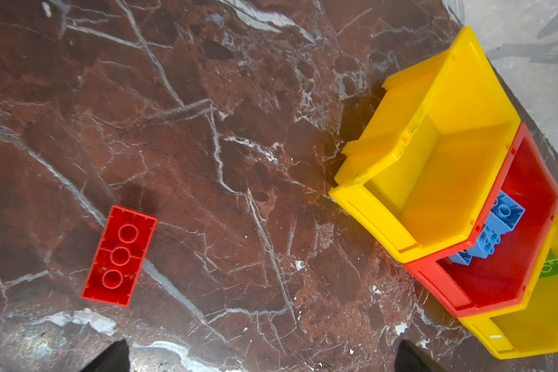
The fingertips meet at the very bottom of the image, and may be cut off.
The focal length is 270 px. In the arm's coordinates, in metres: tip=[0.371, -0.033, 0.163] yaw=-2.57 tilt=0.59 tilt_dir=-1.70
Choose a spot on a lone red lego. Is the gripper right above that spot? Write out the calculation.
Lone red lego: pixel (120, 254)
Spot straight below the gripper: (189, 261)
Gap right in the picture ~ -0.052 m
Gap up in the picture ~ 0.014 m
Picture right, in the arm's axes = (cos(yaw), sin(yaw)) = (cos(-2.57), sin(-2.57)) = (-0.841, -0.541)
Picture up, in the arm's axes = (-sin(yaw), cos(yaw)) = (0.541, -0.841)
Move = gap right * picture right + gap up * picture up = -0.052 * (-0.841, -0.541) + 0.014 * (0.541, -0.841) = (0.051, 0.016) m
New position = tip + move = (0.371, -0.033) + (0.051, 0.016) = (0.422, -0.017) m
Distance to move = sqrt(0.051**2 + 0.016**2) = 0.053 m
Lined up (within 0.02 m)? 0.053 >= 0.02, so no
